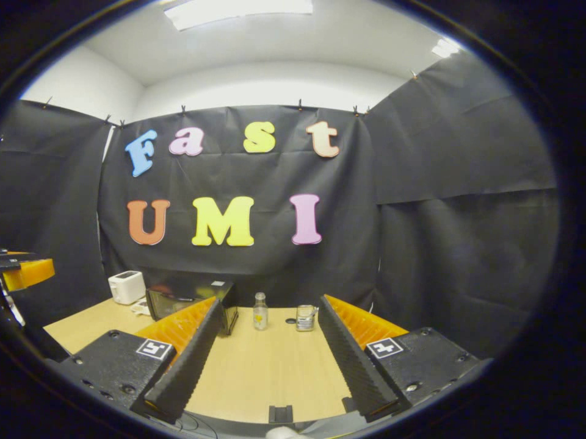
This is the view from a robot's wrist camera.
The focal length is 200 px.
**Question:** Give me the depth of the spot at pixel (x=306, y=146). Use a full sentence.
**Answer:** Seen from the camera, the spot at pixel (x=306, y=146) lies at a depth of 1.148m.

**Question:** In this photo, does the oven near (x=185, y=297) lie less than 0.4m from the point the shot was taken from?
**Answer:** no

**Question:** Work out whether the spot at pixel (x=178, y=152) or the spot at pixel (x=343, y=102) is the more distant one. Use a full sentence.
**Answer:** Ranking the spot at pixel (x=178, y=152) and the spot at pixel (x=343, y=102) by depth, the farther comes out as the spot at pixel (x=343, y=102).

**Question:** I'm wondering how far the oven near (x=185, y=297) is from the spot at pixel (x=315, y=183). Use a full sentence.
**Answer:** As the crow flies, the spot at pixel (x=315, y=183) to the oven near (x=185, y=297) is 0.930m.

**Question:** Roughly how far is the spot at pixel (x=242, y=244) from the spot at pixel (x=224, y=98) in the actual scene? Use a full sentence.
**Answer:** The actual distance between the spot at pixel (x=242, y=244) and the spot at pixel (x=224, y=98) is close to 1.257m.

**Question:** What is the depth value of the spot at pixel (x=315, y=183)? Use a full sentence.
**Answer:** The camera sees the spot at pixel (x=315, y=183) at a depth of 1.109m.

**Question:** From the camera, how far is the spot at pixel (x=242, y=244)? Use a full sentence.
**Answer:** Looking through the camera, the spot at pixel (x=242, y=244) is about 1.019m away.

